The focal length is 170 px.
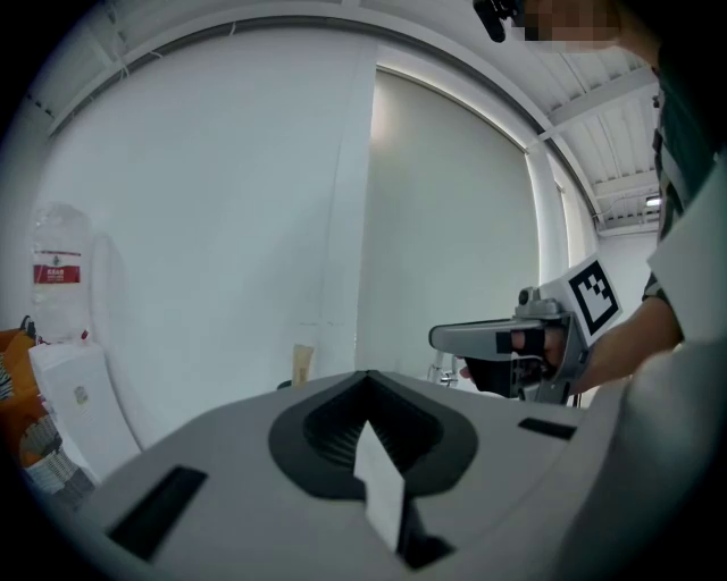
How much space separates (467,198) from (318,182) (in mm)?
768

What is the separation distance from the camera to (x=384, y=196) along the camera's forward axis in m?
0.64

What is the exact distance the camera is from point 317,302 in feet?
1.45

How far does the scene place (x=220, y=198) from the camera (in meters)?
0.37

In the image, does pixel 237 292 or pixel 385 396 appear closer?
pixel 385 396

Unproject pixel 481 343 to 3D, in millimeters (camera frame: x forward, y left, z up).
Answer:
(135, -106, -48)

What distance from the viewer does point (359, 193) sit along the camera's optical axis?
1.493 feet

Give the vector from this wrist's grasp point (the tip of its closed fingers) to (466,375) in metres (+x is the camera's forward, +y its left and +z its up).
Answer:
(0.069, -0.116, -0.050)

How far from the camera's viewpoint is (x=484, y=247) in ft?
2.59

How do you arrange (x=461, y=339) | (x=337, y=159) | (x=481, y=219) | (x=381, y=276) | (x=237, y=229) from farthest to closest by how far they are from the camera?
(x=481, y=219), (x=381, y=276), (x=337, y=159), (x=237, y=229), (x=461, y=339)

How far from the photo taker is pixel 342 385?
0.283 ft

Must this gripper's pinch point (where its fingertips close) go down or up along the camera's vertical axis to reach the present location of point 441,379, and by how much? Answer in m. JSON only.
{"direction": "down", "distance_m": 0.224}

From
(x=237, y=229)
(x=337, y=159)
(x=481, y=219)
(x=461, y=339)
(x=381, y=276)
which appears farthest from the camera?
(x=481, y=219)

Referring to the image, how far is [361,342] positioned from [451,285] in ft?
1.54

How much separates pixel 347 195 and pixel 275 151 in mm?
268

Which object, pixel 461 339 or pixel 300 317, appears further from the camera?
pixel 300 317

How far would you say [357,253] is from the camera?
1.506 feet

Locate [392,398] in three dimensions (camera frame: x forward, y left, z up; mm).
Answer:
(79, -14, -56)

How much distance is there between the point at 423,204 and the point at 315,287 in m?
0.59

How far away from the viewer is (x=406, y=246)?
2.177 ft

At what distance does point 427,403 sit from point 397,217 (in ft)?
2.26

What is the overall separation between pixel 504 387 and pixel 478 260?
80.4 cm

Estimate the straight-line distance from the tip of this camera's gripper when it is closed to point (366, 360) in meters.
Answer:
0.56

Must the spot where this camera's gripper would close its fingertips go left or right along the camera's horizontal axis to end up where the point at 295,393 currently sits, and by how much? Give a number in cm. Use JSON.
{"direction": "left", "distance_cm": 4.1}

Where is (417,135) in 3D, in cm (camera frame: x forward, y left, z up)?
(68.0, -27.0, 79.3)

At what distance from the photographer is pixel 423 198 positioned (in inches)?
26.93

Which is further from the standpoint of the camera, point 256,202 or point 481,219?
point 481,219
